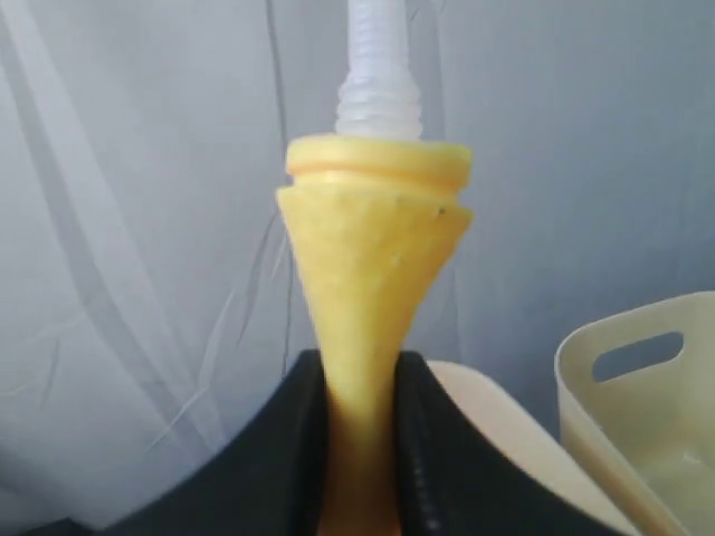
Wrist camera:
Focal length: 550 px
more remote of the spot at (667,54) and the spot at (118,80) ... the spot at (667,54)
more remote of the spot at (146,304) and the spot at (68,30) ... the spot at (146,304)
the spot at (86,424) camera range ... 49 cm
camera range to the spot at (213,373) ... 49 cm
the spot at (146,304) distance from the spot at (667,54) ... 47 cm
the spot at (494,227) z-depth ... 49 cm
